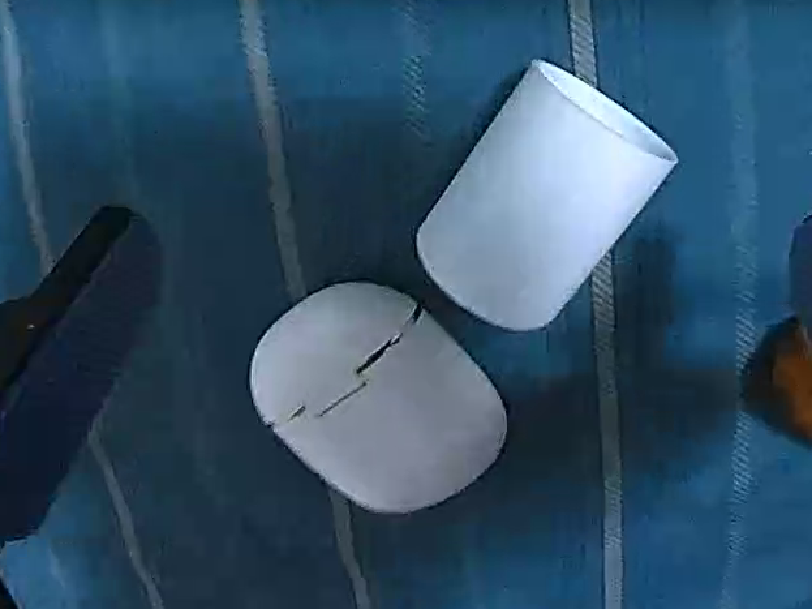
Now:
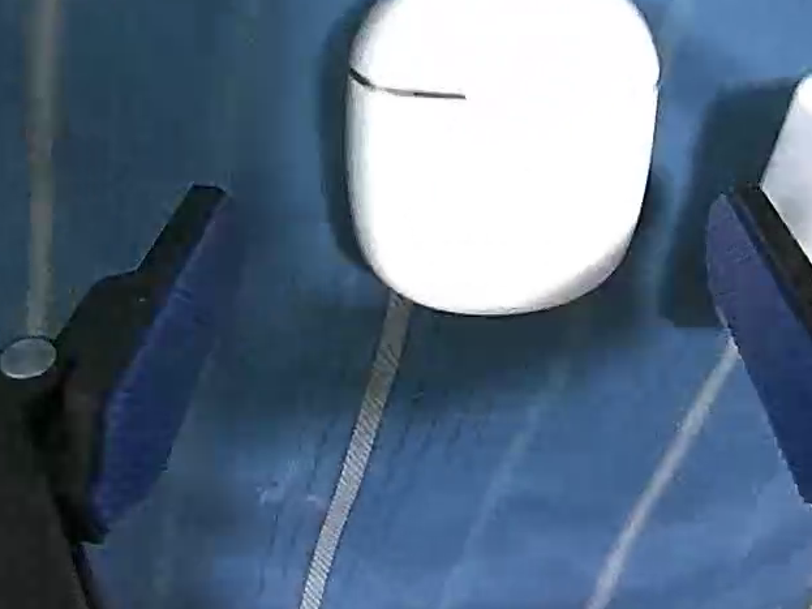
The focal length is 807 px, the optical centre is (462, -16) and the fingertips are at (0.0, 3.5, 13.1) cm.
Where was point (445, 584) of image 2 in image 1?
out of view
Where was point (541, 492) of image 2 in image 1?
out of view
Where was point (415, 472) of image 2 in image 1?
out of view
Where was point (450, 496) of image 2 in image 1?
out of view
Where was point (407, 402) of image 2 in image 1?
[385, 577]
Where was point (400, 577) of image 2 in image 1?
out of view
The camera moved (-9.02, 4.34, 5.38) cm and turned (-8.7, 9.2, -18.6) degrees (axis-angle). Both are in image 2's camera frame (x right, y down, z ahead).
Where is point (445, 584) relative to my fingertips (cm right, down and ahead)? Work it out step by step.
In image 1: out of view, so can't triangulate
Estimated depth ≈ 15.7 cm
Right of the camera ≈ -0.4 cm
Down from the camera ≈ 14.7 cm
Offset = (right, down, depth) − fingertips = (-0.4, 14.7, 15.7) − (0.0, 3.5, 13.1) = (-0.4, 11.2, 2.6) cm
Between the fingers? no
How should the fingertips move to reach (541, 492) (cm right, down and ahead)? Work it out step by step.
In image 1: out of view, so can't triangulate
Estimated depth ≈ 15.4 cm
Right of the camera ≈ 1.8 cm
Down from the camera ≈ 11.4 cm
Offset = (right, down, depth) − fingertips = (1.8, 11.4, 15.4) − (0.0, 3.5, 13.1) = (1.8, 7.9, 2.3) cm
Between the fingers? no
